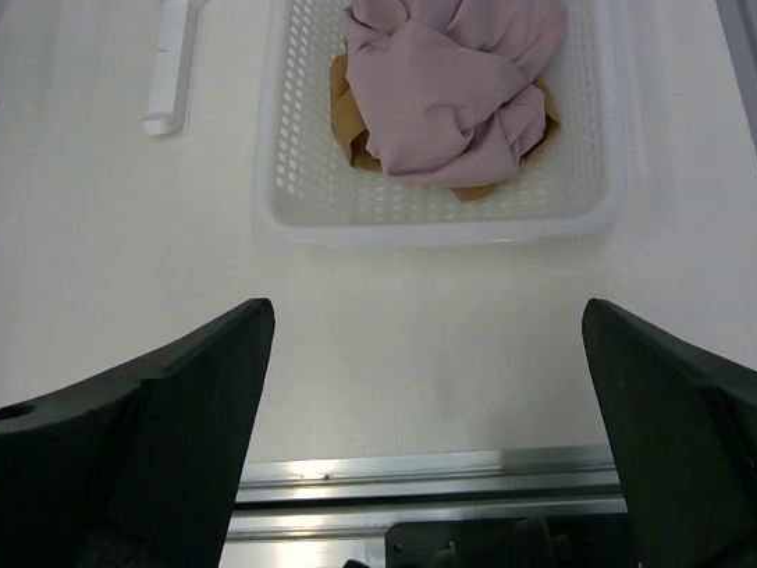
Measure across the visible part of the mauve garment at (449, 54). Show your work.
Actual size ≈ 16.6 cm
Edge pixels: (349, 54), (553, 54)
Size in the image = 553 - 349 = 204 px
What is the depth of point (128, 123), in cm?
56.1
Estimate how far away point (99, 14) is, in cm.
61.1
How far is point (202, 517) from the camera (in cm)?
10.3
